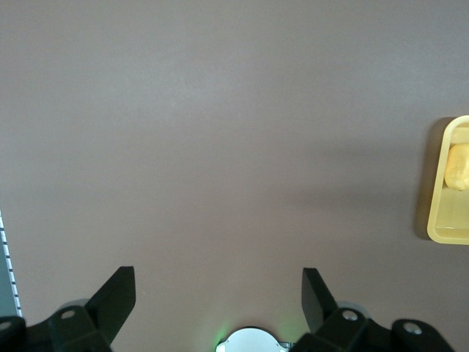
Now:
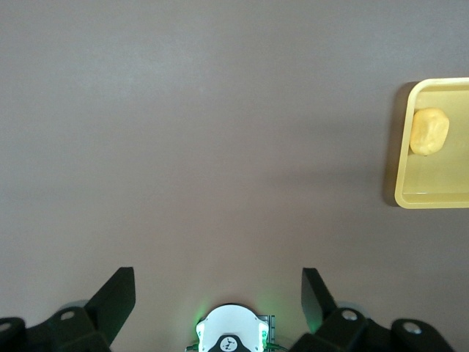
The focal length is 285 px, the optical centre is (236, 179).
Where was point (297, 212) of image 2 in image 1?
[325, 239]
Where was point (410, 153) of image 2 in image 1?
[445, 187]
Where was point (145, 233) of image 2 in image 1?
[174, 249]
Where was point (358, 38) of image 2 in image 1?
[395, 73]
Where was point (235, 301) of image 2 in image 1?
[257, 324]
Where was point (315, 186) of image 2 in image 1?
[345, 214]
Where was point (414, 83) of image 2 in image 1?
[450, 118]
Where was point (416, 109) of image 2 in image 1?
[452, 144]
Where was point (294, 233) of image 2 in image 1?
[322, 260]
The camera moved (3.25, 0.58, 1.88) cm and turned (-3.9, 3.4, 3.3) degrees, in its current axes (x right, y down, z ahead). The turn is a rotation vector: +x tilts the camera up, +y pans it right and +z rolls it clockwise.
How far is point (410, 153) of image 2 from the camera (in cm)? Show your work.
Match in image 1: (445, 187)
Lens distortion: small
With the camera's turn undone = (445, 187) rotated by (3.9, -3.4, -3.3) degrees = (420, 157)
Shift in x = 420 − 410 = 10 px
Pixels from centre = 420 − 236 = 184 px
Depth = (focal length × move right − pixels from centre × move ahead) ÷ shift = (285 × 3.25 − 184 × 1.88) ÷ 10 = (926.25 − 345.92) ÷ 10 = 580.33 ÷ 10 = 58.0 cm
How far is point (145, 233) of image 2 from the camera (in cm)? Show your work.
Match in image 1: (174, 249)
Lens distortion: small
With the camera's turn undone = (174, 249) rotated by (3.9, -3.4, -3.3) degrees = (161, 234)
Shift in x = 161 − 145 = 16 px
Pixels from centre = 161 − 236 = -75 px
Depth = (focal length × move right − pixels from centre × move ahead) ÷ shift = (285 × 3.25 − (-75) × 1.88) ÷ 16 = (926.25 − (-141)) ÷ 16 = 1067.25 ÷ 16 = 66.7 cm
